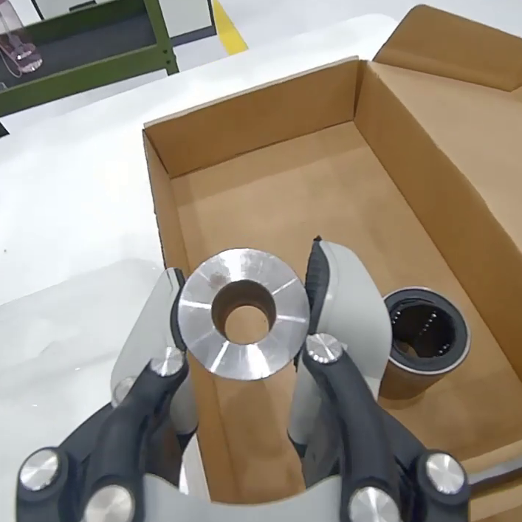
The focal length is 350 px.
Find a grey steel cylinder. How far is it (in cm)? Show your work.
Pixel: (275, 280)
Edges: (197, 267), (291, 361)
Apparent span = √((291 − 197)² + (361 − 267)²) = 133 px
Real span ≈ 4.1 cm
Distance from the camera = focal length × real span ÷ apparent span = 350 × 4.1 ÷ 133 = 10.8 cm
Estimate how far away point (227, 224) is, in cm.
32.9
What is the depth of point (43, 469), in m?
0.07
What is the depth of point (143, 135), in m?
0.31
